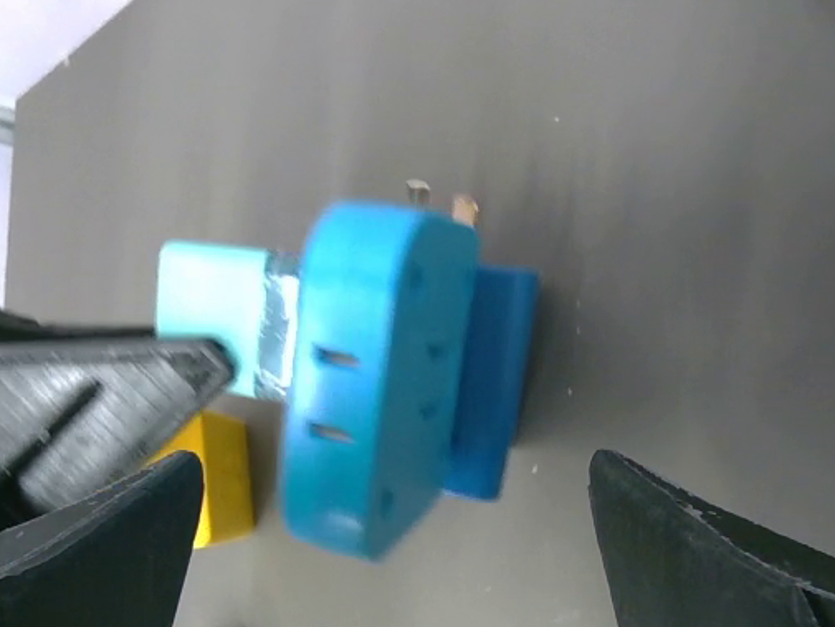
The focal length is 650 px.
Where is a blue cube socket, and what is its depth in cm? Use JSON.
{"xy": [387, 270], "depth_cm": 12.4}
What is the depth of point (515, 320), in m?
0.163
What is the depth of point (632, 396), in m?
0.188
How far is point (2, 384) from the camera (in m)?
0.174
